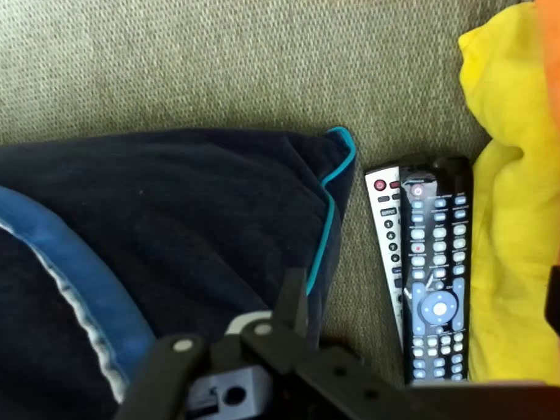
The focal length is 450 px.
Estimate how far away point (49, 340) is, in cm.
14.3
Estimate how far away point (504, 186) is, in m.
0.263
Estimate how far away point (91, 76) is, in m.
0.303
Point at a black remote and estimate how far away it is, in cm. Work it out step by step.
Location: (435, 178)
Edge pixels: (402, 271), (470, 269)
Apparent size = sqrt((470 - 402)**2 + (271 - 269)**2) = 68 px
Actual size ~ 4.7 cm
Distance = focal length * actual size / apparent size = 450 * 4.7 / 68 = 31.1 cm
